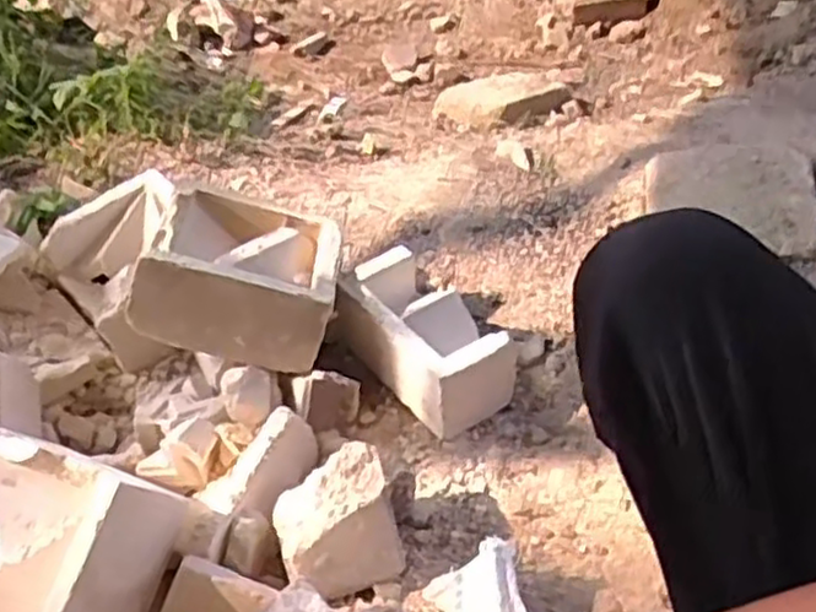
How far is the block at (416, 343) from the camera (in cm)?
97.2
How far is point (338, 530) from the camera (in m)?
0.763
